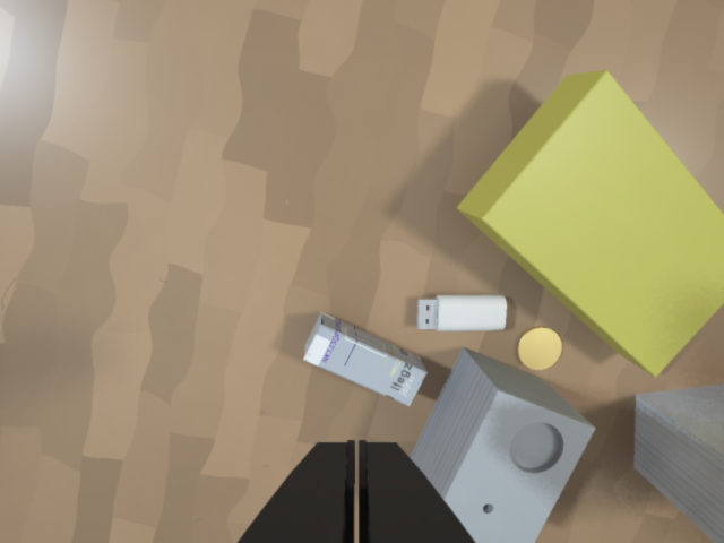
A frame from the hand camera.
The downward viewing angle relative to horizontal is 79 deg.
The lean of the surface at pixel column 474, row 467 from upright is 90 deg.
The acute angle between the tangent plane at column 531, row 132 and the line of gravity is 11 deg.
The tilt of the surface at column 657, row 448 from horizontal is 90 deg.
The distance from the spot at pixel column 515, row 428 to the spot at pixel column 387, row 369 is 2 inches.
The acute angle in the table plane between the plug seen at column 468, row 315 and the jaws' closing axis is 0 deg.
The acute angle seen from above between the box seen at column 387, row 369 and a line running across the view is 27 deg.
